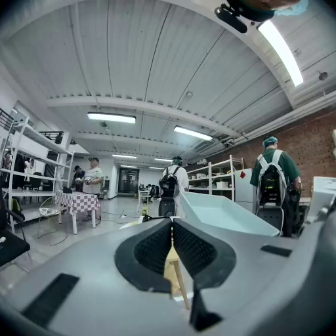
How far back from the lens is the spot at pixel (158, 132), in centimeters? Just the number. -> 343.9
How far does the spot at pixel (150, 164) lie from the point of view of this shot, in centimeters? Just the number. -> 564.1
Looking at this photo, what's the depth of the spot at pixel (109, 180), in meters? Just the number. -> 5.297
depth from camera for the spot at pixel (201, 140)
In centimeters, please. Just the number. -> 382.9
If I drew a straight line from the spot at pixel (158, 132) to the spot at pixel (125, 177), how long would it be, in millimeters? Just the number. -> 3604
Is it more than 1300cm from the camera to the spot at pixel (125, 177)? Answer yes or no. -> no
